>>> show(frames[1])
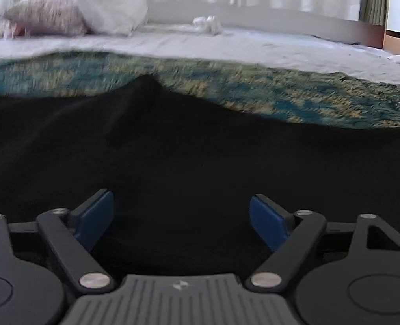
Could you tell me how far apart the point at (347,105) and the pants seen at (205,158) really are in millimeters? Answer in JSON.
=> {"value_mm": 295}
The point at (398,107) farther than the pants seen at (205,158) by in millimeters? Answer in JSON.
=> {"value_mm": 176}
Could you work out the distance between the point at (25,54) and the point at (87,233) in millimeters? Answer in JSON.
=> {"value_mm": 777}
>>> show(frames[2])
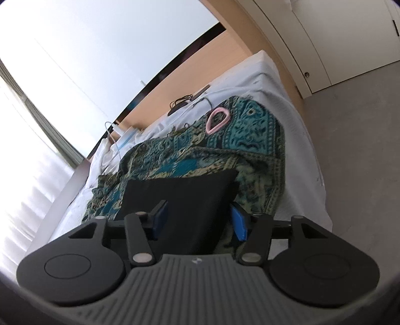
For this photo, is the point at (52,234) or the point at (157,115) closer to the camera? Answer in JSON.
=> {"value": "point at (157,115)"}
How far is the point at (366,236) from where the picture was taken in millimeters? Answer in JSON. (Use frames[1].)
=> {"value_mm": 76}
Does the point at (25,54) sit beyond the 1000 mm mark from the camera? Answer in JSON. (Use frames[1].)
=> {"value": false}
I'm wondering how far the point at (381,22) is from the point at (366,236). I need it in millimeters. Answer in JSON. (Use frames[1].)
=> {"value_mm": 1807}
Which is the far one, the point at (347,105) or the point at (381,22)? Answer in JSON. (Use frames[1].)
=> {"value": "point at (381,22)"}
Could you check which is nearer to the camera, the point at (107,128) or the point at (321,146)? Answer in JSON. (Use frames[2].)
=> {"value": "point at (321,146)"}
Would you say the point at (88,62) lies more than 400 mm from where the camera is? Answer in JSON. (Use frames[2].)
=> {"value": true}
